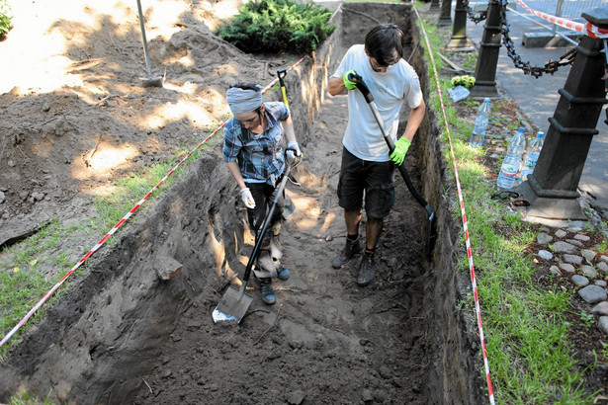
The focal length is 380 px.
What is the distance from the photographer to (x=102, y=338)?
2.73m

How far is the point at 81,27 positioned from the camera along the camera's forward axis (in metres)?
5.82

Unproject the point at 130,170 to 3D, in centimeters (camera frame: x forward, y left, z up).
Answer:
(390, 177, 33)

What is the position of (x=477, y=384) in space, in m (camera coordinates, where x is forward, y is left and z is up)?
(2.10, -0.95, -1.00)

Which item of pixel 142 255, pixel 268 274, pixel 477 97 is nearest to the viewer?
pixel 142 255

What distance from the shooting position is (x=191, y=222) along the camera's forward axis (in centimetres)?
371

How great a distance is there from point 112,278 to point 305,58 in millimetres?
5792

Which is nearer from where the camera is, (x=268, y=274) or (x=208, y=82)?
(x=268, y=274)

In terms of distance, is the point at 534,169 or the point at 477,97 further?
the point at 477,97

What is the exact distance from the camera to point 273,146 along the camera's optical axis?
345 cm

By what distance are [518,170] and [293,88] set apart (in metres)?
3.79

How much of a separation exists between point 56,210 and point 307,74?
5.18 meters

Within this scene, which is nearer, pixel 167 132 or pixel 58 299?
pixel 58 299

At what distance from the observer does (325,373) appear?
3141 millimetres

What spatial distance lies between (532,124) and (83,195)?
17.0ft

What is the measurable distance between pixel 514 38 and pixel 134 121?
9.43 meters

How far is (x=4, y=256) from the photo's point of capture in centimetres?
297

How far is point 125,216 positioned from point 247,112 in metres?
1.34

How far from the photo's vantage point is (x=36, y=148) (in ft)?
12.5

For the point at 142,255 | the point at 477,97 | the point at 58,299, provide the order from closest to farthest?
the point at 58,299, the point at 142,255, the point at 477,97

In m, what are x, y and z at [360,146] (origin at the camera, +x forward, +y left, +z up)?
(3.49, -0.51, 0.51)

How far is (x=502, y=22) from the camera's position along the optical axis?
195 inches

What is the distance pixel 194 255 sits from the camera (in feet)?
12.1
